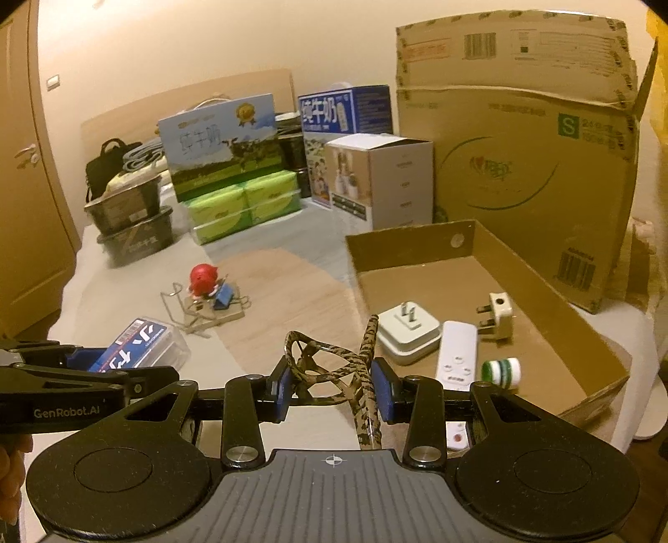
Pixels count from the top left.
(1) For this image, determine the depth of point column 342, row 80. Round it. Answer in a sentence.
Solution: Point column 342, row 80 appears at a camera distance of 140 centimeters.
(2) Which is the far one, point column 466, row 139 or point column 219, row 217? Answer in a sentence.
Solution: Out of point column 466, row 139 and point column 219, row 217, the one further from the camera is point column 219, row 217.
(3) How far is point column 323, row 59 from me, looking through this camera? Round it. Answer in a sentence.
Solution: Seen from the camera, point column 323, row 59 lies at a depth of 140 centimeters.
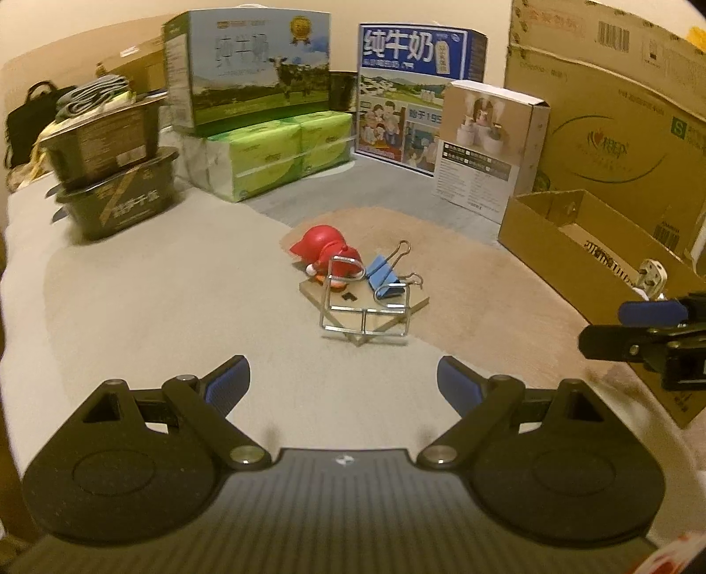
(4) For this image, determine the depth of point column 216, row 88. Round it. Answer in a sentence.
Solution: Point column 216, row 88 appears at a camera distance of 39 centimeters.
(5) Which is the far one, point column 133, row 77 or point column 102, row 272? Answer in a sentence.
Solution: Out of point column 133, row 77 and point column 102, row 272, the one further from the camera is point column 133, row 77.
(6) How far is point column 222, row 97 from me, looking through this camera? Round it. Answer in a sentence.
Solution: Seen from the camera, point column 222, row 97 lies at a depth of 41 centimeters.
